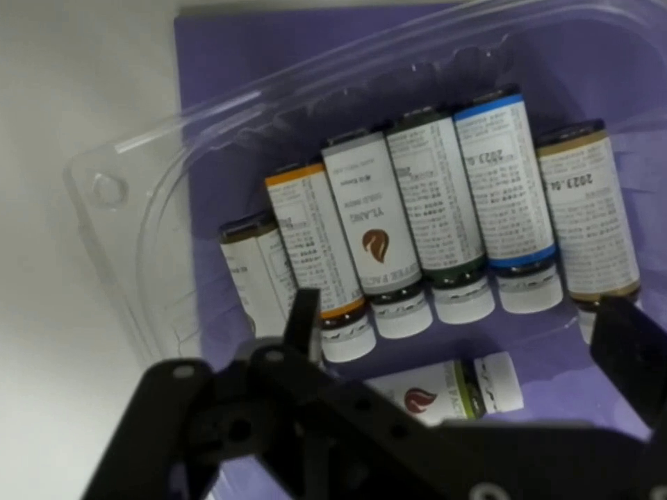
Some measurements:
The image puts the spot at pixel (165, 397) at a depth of 10 cm.
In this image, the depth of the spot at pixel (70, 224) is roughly 24 cm.
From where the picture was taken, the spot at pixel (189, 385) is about 10 cm away.
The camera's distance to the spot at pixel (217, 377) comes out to 12 cm.
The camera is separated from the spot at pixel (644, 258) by 18 cm.
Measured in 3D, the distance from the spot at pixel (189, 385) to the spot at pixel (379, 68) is 14 cm.
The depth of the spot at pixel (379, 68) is 19 cm.
